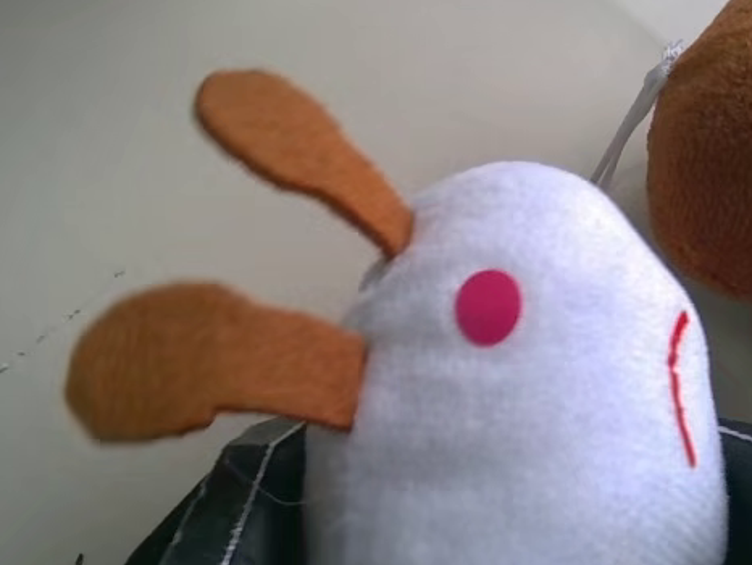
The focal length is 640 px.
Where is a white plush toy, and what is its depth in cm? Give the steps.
Pixel: (517, 507)
Endpoints: (118, 304), (725, 535)
Size in the image = √((725 − 118)² + (535 − 304)²) = 649 px
True size ≈ 6.9 cm
Depth = focal length × true size ÷ size in the image = 640 × 6.9 ÷ 649 = 6.8 cm
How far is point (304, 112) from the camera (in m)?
0.067
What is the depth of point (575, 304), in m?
0.072
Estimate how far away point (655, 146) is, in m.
0.121
